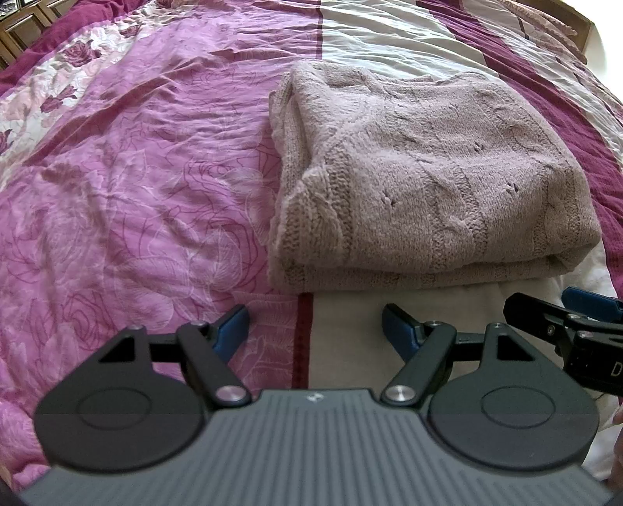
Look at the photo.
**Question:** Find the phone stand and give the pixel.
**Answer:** This image doesn't seem to have a phone stand in it.

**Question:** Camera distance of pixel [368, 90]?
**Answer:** Looks like 21 cm.

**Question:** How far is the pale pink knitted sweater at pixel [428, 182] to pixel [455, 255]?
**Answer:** Approximately 4 cm.

